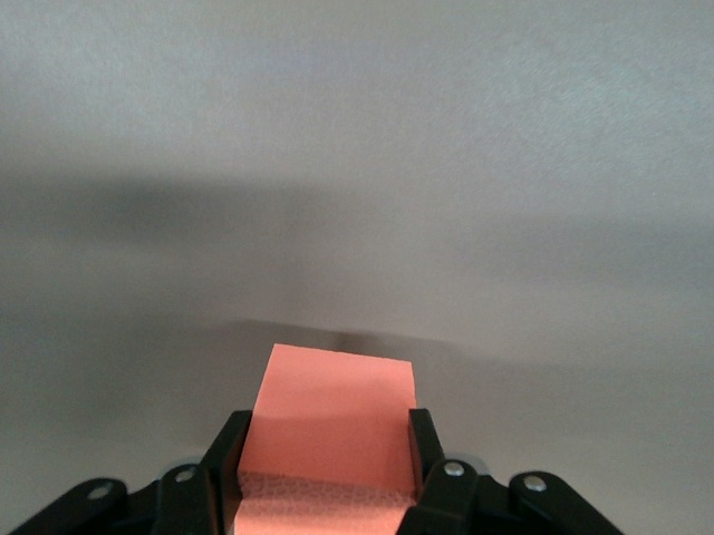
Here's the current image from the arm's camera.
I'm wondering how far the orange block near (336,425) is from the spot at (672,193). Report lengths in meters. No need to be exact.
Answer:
0.19
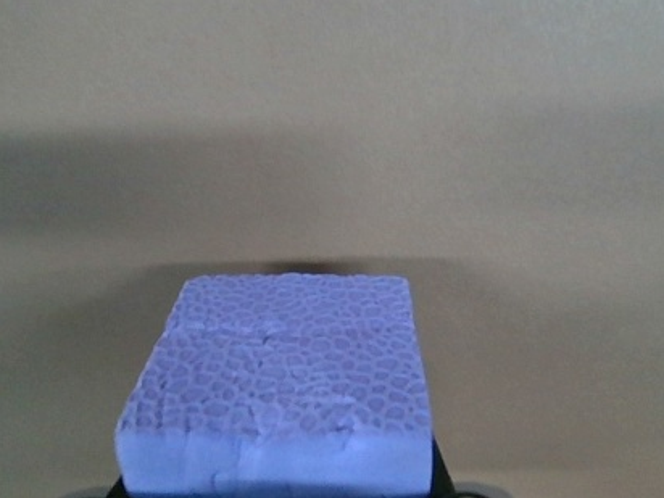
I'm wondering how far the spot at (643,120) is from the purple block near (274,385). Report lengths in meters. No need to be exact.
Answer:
0.13
